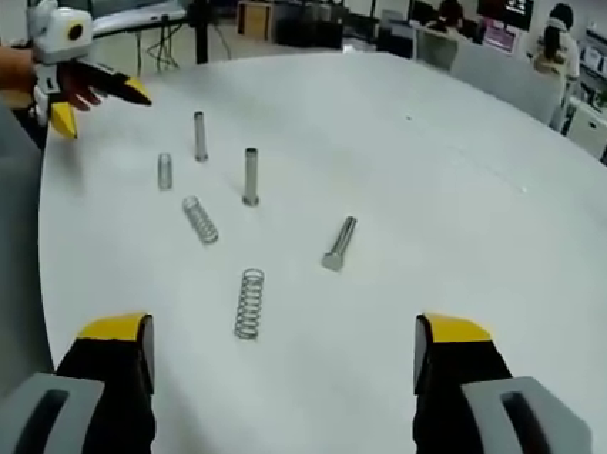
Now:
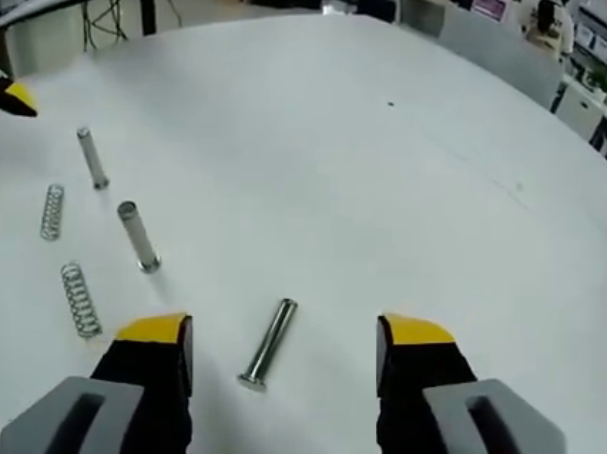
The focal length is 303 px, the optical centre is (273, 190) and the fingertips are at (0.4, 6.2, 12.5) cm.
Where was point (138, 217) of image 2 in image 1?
[256, 160]
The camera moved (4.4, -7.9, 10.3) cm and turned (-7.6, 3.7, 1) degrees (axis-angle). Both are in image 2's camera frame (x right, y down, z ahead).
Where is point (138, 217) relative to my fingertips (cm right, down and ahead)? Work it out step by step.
Same point in image 1: (256, 160)
Lens distortion: small
With the camera's turn undone = (256, 160) rotated by (7.6, -3.7, -1) degrees = (235, 119)
Shift in y = 119 - 217 = -98 px
Pixels from centre = 119 - 190 = -71 px
Depth = (focal length * move down - pixels from centre * move ahead) / shift = (303 * (-7.9) - (-71) * 10.3) / (-98) = (-2393.7 - (-731.3)) / (-98) = -1662.4 / (-98) = 17.0 cm
Right of the camera: about -8.1 cm
Down from the camera: about 1.6 cm
Offset = (right, down, depth) - fingertips = (-8.1, 1.6, 17.0) - (0.4, 6.2, 12.5) = (-8.5, -4.6, 4.5) cm
If I closed now, would that point be between the fingertips? no
